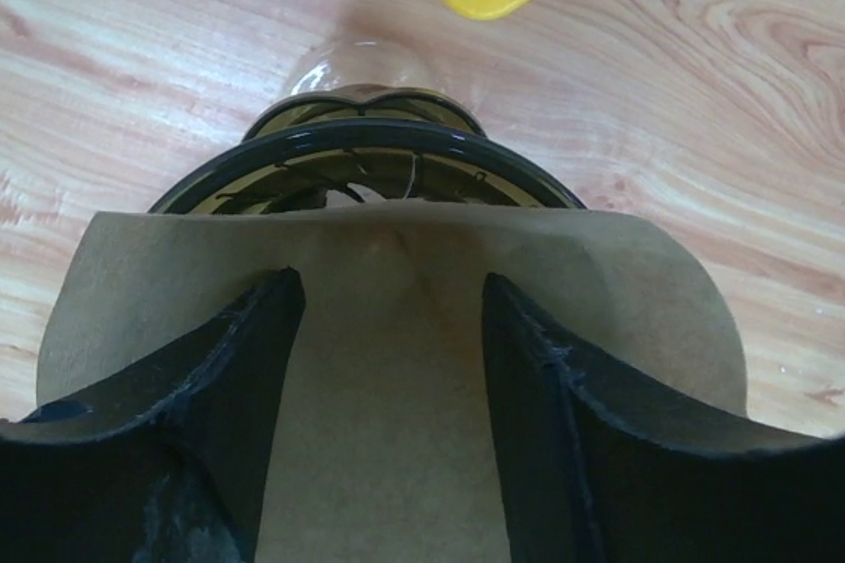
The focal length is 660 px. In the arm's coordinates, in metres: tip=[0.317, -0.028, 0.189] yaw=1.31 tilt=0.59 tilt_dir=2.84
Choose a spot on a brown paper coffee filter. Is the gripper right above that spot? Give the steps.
Brown paper coffee filter: at (381, 494)
Going straight down, the gripper lands at: (384, 283)
Error right in the image ≈ 0.000 m
Error up in the image ≈ -0.034 m
Image right, in the arm's axes = (cos(yaw), sin(yaw)) = (cos(1.31), sin(1.31)) = (0.258, 0.966)
Image up, in the arm's axes = (-sin(yaw), cos(yaw)) = (-0.966, 0.258)
Move = error right · image right + error up · image up = 0.000 · (0.258, 0.966) + (-0.034) · (-0.966, 0.258) = (0.033, -0.009) m
Target = tip + move = (0.317, -0.028) + (0.033, -0.009) = (0.350, -0.037) m
Length of the move = √(0.033² + (-0.009)²) = 0.034 m
Lined up (within 0.02 m)? 0.034 ≥ 0.02, so no
